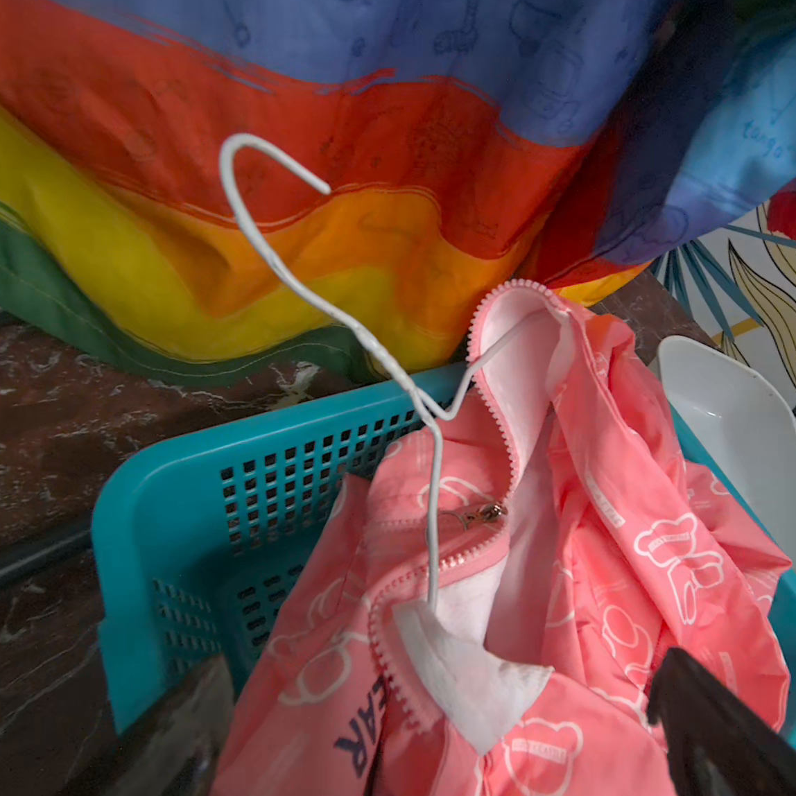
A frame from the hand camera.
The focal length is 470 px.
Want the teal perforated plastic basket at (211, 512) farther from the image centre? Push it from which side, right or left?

right

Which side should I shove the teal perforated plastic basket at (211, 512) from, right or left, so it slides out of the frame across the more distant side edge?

left

